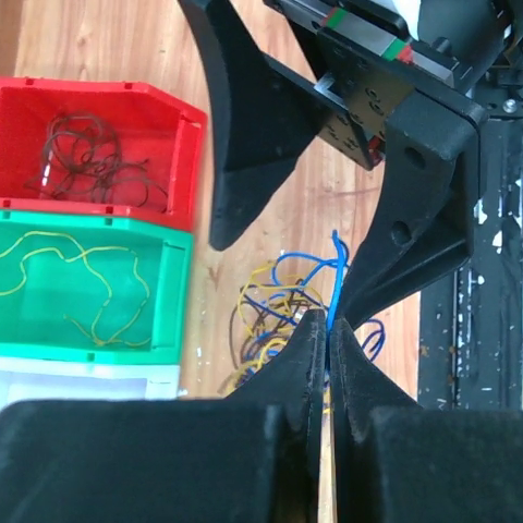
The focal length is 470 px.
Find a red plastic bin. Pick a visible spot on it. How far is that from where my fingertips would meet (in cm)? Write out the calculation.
Where the fingertips would meet: pixel (327, 325), depth ~ 14.9 cm
Red plastic bin: pixel (21, 179), depth ~ 43.6 cm
Forward = object depth - fingertip depth = 43.6 - 14.9 = 28.7 cm
Right of the fingertips ~ -28.8 cm
Down from the fingertips ~ -10.0 cm
Straight-line distance = sqrt(forward**2 + right**2 + down**2) = sqrt(28.7**2 + (-28.8)**2 + (-10.0)**2) = 41.9 cm
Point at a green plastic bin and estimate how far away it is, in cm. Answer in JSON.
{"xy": [14, 324], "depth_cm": 44.5}
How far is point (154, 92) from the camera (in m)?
0.415
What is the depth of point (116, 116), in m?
0.450
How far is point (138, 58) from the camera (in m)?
0.497
